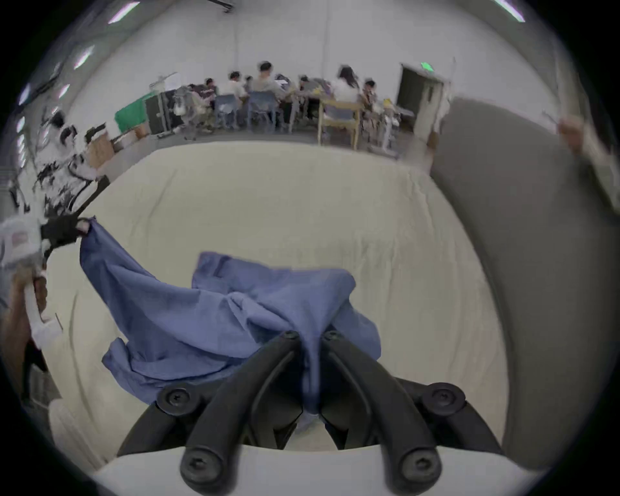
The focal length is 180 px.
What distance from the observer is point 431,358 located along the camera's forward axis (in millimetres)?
280

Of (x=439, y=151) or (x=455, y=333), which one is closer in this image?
(x=455, y=333)

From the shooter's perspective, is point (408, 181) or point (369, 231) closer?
point (369, 231)

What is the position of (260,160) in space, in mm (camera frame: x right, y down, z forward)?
(-231, -408, 776)

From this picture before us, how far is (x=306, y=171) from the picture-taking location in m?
0.724

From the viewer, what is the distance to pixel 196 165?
2.436 feet

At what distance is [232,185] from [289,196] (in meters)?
0.224

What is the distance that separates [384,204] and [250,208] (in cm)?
45.5

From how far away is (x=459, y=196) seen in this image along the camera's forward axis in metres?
0.570

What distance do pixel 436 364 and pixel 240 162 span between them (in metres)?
0.991

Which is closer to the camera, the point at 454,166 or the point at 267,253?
the point at 267,253

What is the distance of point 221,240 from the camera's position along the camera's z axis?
43.4 cm

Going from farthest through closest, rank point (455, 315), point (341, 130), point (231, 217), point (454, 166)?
point (341, 130), point (454, 166), point (231, 217), point (455, 315)

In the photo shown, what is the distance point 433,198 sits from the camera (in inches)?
28.36

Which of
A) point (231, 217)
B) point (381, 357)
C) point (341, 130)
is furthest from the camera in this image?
point (341, 130)

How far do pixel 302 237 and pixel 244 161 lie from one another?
56.2cm

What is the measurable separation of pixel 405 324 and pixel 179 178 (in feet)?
3.172

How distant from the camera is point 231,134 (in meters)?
2.976

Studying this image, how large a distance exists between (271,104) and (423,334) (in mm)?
3176

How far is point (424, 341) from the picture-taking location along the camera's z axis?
0.306 metres

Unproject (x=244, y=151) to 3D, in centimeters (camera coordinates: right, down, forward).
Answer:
(-35.6, -52.7, 86.8)

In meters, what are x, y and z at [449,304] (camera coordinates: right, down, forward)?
(0.353, 0.141, 0.368)

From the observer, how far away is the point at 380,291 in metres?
0.382
